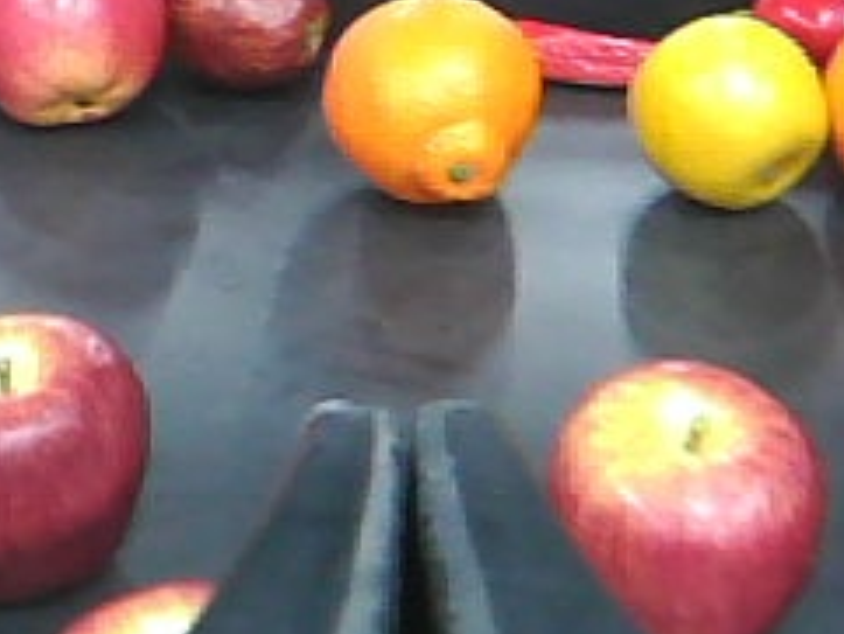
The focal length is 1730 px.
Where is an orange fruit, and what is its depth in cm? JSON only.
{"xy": [429, 78], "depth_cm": 72.4}
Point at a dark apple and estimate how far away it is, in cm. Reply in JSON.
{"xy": [15, 418], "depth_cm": 49.1}
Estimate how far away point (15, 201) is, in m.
0.76
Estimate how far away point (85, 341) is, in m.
0.52
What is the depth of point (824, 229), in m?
0.75
